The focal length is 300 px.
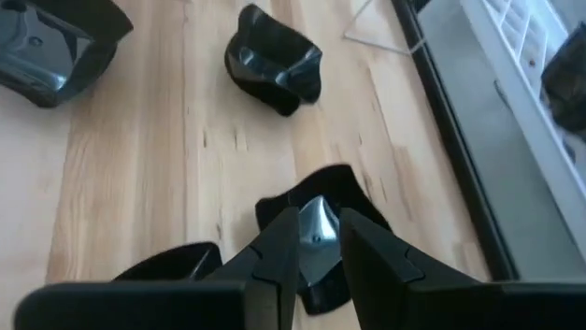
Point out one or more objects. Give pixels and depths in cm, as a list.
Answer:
- glossy mini plate [318, 208]: 24.1 cm

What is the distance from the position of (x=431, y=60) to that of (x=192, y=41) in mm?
335

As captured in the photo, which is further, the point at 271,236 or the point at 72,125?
the point at 72,125

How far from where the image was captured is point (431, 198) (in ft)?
1.150

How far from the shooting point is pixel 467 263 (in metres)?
0.334

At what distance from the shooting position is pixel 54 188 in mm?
194

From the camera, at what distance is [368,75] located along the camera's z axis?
0.392 m

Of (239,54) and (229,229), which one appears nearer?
(229,229)

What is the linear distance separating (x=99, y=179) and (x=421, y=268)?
0.216 m

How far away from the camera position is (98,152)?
21.4 cm

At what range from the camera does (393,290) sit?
63 millimetres

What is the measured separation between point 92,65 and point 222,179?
12.9cm

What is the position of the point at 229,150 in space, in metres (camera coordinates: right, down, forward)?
(-0.055, -0.013, 0.261)

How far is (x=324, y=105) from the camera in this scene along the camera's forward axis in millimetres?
335

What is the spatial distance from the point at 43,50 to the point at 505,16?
368 mm

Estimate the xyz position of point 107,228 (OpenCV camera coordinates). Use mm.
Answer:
(-123, 42, 199)

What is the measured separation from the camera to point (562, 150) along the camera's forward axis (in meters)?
0.182

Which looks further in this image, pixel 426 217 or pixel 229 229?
pixel 426 217
